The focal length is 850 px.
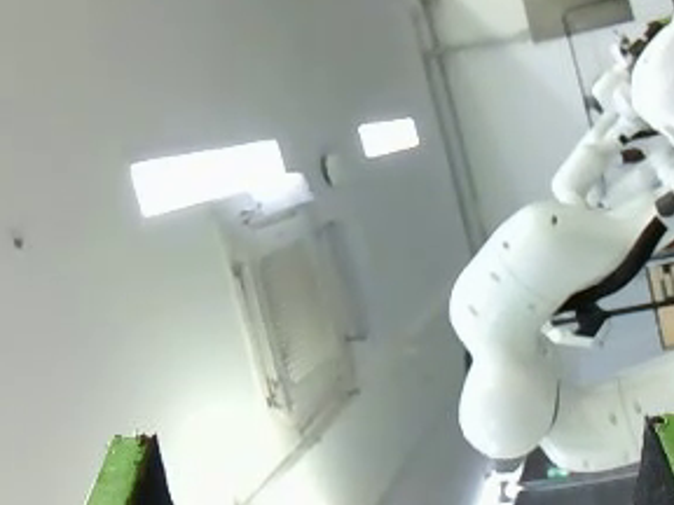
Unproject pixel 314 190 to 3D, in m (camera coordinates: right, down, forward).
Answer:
(-0.092, -0.256, 3.535)

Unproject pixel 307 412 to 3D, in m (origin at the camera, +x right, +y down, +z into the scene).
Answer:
(-0.106, 0.576, 3.041)

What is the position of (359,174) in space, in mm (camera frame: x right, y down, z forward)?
(103, -366, 3992)

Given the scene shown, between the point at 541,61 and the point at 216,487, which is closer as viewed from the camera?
the point at 216,487

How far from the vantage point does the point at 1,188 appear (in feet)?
6.611

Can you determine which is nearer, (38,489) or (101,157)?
(38,489)

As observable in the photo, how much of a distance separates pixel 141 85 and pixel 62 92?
38.5 cm

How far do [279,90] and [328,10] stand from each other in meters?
0.842

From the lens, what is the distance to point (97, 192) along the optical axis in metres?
2.341

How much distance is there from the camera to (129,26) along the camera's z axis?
8.627 feet

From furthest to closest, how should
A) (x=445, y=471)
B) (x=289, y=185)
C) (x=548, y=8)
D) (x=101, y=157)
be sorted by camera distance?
(x=548, y=8) > (x=445, y=471) > (x=289, y=185) > (x=101, y=157)

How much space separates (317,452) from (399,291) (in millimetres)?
1258

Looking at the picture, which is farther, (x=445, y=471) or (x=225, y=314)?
(x=445, y=471)

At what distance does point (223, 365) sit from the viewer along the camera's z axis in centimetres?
269.7

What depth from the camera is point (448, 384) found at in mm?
4314

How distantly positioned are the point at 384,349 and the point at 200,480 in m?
1.491

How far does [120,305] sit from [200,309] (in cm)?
36.0

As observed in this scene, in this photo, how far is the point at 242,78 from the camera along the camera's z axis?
10.515ft

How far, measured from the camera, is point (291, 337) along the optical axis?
3.068 metres

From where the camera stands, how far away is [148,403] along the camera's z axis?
7.668ft

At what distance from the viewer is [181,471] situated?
2.388 m

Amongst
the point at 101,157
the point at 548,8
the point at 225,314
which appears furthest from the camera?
the point at 548,8

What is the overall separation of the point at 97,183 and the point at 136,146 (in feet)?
0.779
